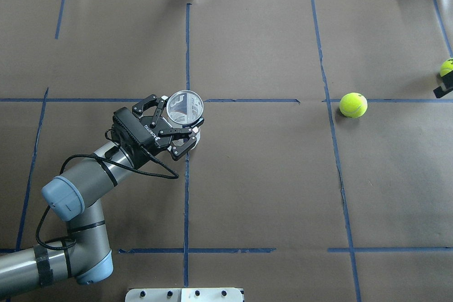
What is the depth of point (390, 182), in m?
0.82
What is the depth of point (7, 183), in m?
0.81
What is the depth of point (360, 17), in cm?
100.3
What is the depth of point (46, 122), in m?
0.86
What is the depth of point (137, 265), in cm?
74.2
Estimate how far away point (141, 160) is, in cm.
59.5
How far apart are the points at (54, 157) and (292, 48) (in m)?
0.75
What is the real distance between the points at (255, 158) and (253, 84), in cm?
22.2
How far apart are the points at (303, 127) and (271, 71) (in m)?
0.19
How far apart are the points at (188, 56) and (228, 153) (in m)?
0.32
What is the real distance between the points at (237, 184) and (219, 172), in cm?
5.6
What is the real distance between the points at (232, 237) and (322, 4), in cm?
78.5
